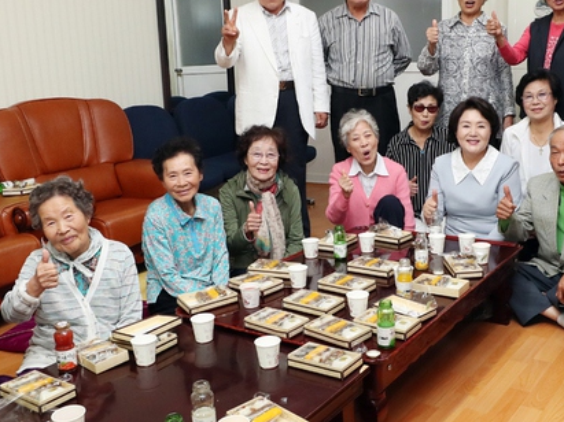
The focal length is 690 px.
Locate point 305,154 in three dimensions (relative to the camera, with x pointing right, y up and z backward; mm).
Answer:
(158, 366, -4352)

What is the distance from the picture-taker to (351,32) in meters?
3.99

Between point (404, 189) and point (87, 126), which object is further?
point (87, 126)

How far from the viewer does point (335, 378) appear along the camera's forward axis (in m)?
1.95

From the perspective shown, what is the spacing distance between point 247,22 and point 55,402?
107 inches

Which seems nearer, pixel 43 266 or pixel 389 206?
pixel 43 266

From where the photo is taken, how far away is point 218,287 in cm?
274

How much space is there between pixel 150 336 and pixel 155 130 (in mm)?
2937

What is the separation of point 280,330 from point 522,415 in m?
0.94

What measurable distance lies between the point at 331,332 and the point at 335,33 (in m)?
2.39

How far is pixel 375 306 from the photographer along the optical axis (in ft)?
7.97

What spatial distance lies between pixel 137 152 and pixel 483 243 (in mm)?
2670

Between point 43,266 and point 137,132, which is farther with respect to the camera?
point 137,132

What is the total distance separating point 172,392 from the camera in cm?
193

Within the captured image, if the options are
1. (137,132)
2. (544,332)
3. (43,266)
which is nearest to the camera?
(43,266)

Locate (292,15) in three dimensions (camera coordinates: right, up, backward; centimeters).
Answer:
(7, 115, -399)

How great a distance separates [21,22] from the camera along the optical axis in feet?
14.6

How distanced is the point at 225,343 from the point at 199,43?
3.82 m

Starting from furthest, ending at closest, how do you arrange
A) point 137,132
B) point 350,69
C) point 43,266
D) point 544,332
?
1. point 137,132
2. point 350,69
3. point 544,332
4. point 43,266

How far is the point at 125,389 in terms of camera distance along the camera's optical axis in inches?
77.2

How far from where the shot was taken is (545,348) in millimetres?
2884

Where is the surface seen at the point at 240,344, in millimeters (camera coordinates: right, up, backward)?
(-123, -419, -2200)

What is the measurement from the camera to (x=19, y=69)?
4.47m
